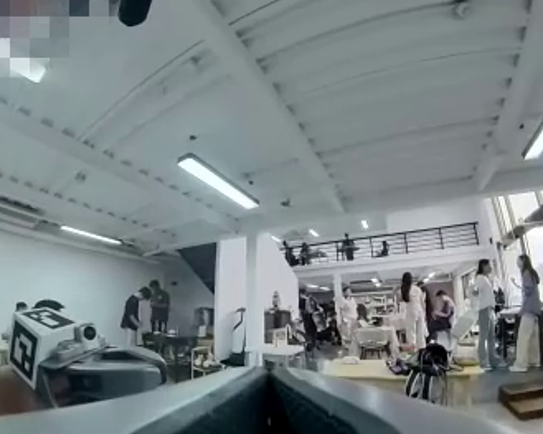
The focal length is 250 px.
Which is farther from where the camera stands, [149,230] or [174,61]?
[149,230]

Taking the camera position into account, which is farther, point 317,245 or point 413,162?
point 317,245

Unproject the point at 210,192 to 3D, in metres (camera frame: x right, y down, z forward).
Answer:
(-0.826, -0.344, 3.299)

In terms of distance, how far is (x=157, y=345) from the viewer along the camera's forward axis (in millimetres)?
4042

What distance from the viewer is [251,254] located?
396.3 cm

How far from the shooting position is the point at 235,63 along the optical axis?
4.499 ft

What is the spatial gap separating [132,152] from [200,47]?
1.45m

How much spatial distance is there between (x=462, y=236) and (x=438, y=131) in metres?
4.45

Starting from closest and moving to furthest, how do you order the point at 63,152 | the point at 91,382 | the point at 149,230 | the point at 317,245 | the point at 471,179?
the point at 91,382 → the point at 63,152 → the point at 471,179 → the point at 149,230 → the point at 317,245

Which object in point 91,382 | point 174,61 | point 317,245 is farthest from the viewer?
point 317,245

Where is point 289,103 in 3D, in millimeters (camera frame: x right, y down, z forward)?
(141, -904, 1882)

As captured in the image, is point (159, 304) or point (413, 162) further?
point (159, 304)

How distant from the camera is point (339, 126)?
83.56 inches

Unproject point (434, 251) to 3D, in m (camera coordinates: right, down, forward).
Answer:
(3.889, 0.750, 5.157)

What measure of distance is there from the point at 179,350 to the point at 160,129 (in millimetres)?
3630

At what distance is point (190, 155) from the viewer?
80.75 inches

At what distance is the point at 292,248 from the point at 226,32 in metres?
4.85

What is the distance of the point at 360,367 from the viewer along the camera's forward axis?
1.99 m

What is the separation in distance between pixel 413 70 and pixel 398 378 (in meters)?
2.34

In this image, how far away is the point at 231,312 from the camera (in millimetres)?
4385

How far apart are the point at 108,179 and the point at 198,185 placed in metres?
1.18

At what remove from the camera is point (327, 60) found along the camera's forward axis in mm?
1503

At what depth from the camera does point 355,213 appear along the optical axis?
3396 mm
